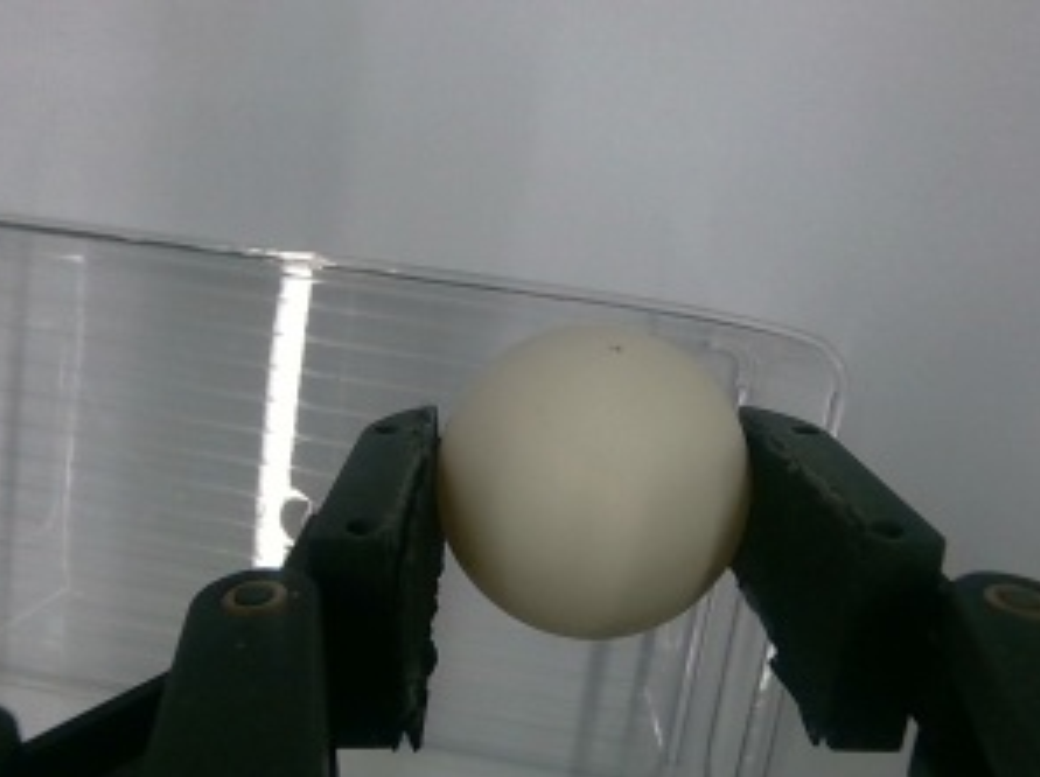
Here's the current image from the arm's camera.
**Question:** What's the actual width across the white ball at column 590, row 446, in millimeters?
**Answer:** About 33 mm

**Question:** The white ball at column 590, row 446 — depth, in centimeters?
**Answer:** About 7.6 cm

